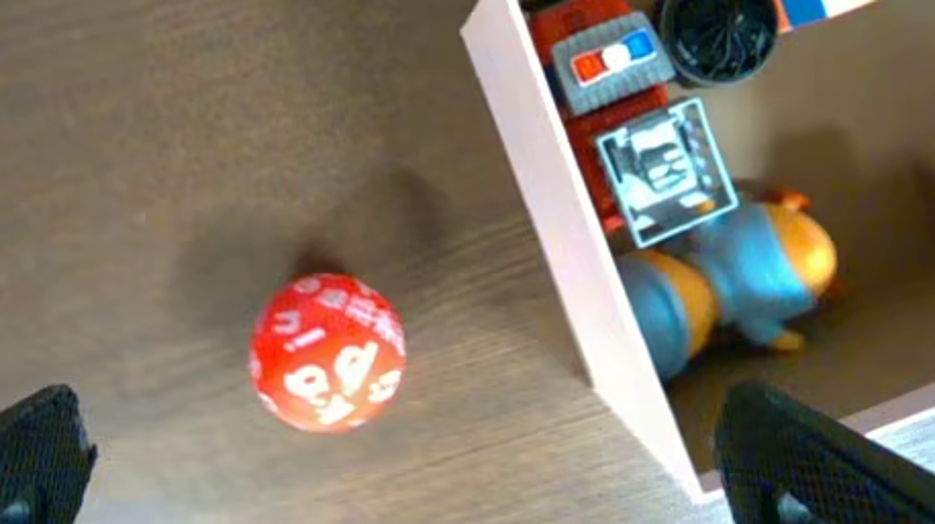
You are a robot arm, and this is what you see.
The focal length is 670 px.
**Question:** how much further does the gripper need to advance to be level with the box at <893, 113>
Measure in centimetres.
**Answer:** Approximately 23.0 cm

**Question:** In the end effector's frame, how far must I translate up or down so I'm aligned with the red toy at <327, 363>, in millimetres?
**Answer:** 100 mm down

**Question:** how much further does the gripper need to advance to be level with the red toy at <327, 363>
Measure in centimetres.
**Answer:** Approximately 12.6 cm

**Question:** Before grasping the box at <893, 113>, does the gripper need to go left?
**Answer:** No

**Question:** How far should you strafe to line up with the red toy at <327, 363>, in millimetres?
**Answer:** 31 mm to the left

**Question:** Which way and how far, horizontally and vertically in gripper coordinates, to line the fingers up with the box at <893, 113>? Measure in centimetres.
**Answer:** 23.3 cm to the right, 3.6 cm down

